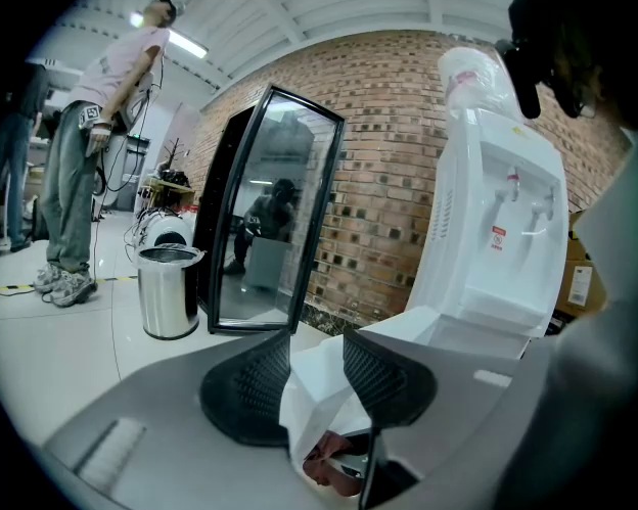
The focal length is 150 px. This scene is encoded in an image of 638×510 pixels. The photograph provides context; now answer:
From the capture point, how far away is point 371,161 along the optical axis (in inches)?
25.90

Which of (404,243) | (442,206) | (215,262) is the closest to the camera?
(442,206)

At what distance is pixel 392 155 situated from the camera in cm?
61.2

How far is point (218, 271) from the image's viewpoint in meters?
0.486

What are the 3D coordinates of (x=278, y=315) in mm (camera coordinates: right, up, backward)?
(-181, -272, -656)

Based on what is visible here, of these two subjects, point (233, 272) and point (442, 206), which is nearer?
point (442, 206)

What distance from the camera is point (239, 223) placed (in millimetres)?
505

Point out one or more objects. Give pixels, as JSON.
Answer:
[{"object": "water dispenser", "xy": [502, 228]}, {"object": "person", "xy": [94, 148]}, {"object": "steel bin", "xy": [168, 291]}]

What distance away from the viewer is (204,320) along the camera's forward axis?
1.904 ft

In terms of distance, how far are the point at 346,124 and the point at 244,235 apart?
0.651 metres

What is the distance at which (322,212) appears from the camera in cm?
60.1

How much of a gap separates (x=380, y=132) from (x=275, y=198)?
2.082 feet

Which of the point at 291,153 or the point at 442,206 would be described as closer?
the point at 442,206

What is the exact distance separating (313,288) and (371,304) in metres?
0.307

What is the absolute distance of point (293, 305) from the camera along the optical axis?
64.7 cm

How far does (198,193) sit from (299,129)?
1.582 m

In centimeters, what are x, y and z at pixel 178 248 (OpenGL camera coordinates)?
(-60.0, 2.5, -52.3)

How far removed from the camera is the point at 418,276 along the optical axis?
0.434 m
